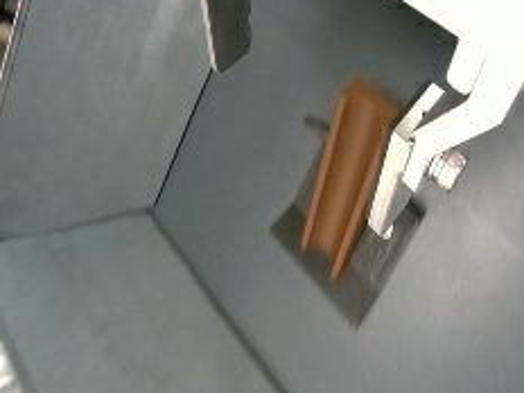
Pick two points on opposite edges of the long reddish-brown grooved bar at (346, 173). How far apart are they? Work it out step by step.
Actual size ≈ 15.5 cm
Opposite edges: (322, 253), (373, 87)
Size in the image = sqrt((373 - 322)^2 + (253 - 87)^2) = 174 px
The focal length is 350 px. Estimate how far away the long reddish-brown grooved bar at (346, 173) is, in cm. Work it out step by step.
Depth = focal length * actual size / size in the image = 350 * 15.5 / 174 = 31.2 cm
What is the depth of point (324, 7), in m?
0.39
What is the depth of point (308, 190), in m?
0.40
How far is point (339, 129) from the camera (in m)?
0.28
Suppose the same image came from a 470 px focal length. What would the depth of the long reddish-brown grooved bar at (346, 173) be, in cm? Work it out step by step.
Depth = focal length * actual size / size in the image = 470 * 15.5 / 174 = 41.9 cm
